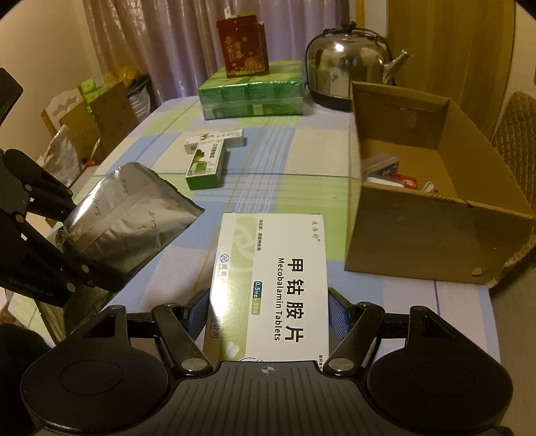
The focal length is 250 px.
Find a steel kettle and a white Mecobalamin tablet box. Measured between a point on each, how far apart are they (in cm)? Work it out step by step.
Steel kettle: pixel (348, 67), depth ≈ 49.8 cm
White Mecobalamin tablet box: pixel (271, 285), depth ≈ 12.6 cm
Difference in the image plane ≈ 47.6 cm
Depth difference = 49.8 - 12.6 = 37.2 cm
Distance = sqrt(difference in the image plane^2 + depth difference^2) = sqrt(47.6^2 + 37.2^2) = 60.4 cm
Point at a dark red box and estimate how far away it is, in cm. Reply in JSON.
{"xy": [243, 47], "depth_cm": 48.4}
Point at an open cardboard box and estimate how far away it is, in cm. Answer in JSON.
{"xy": [432, 241], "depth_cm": 20.8}
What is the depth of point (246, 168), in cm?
44.0
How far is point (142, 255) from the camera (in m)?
0.195
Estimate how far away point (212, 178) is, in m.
0.403
